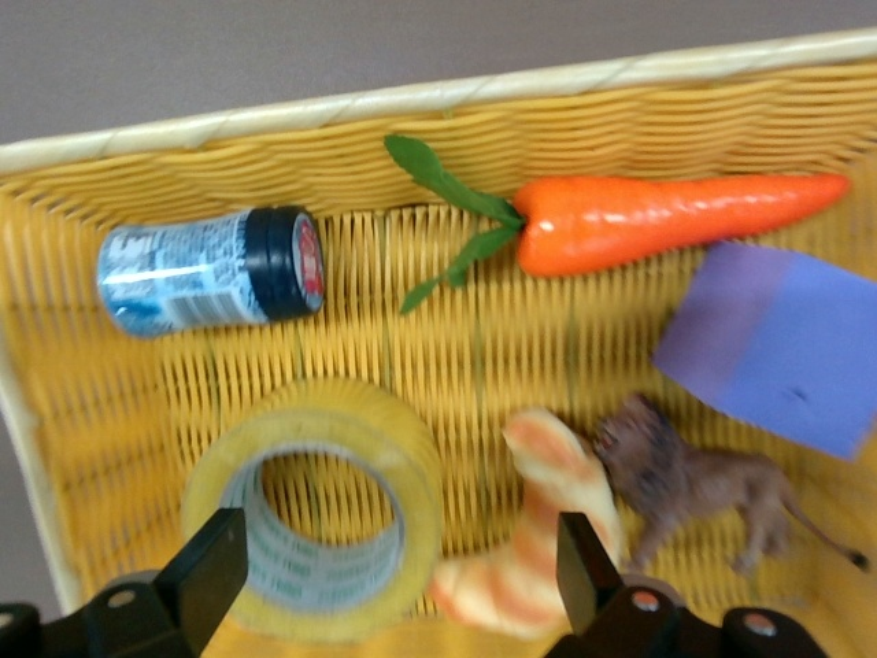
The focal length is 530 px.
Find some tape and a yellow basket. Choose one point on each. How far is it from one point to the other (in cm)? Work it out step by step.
Tape: at (309, 590), depth ≈ 24.7 cm
Yellow basket: at (111, 414), depth ≈ 24.7 cm
Difference in the image plane ≈ 12.4 cm
Depth difference = 24.7 - 24.7 = 0.0 cm
Straight-line distance = sqrt(difference in the image plane^2 + depth difference^2) = sqrt(12.4^2 + 0.0^2) = 12.4 cm
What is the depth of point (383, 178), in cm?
21.6
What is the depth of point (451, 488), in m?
0.272
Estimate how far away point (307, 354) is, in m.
0.261
